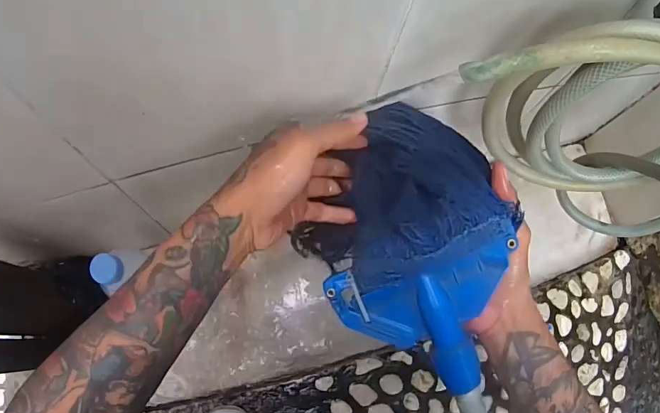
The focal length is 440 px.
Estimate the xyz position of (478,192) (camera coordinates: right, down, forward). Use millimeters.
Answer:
(121, -11, 342)

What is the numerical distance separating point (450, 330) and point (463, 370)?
0.040 m

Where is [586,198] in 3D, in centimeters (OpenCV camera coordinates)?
(48.0, -1.5, 71.1)

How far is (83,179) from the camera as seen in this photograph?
0.366 metres

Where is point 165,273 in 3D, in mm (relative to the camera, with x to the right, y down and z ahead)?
(-107, 44, 270)

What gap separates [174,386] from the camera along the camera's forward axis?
0.575 meters

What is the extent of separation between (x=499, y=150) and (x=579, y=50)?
19.9 centimetres

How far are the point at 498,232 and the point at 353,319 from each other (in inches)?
5.76

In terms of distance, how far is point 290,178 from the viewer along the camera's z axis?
0.308 metres

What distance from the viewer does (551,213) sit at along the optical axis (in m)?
0.698

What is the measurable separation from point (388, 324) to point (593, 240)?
1.795ft

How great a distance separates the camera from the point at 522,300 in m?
0.362

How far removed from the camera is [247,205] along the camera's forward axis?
298 millimetres

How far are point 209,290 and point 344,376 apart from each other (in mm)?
350

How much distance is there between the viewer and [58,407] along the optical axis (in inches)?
8.39

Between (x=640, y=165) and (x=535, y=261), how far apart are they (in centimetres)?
31.0

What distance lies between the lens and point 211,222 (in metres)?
0.288

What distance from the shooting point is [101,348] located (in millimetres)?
241
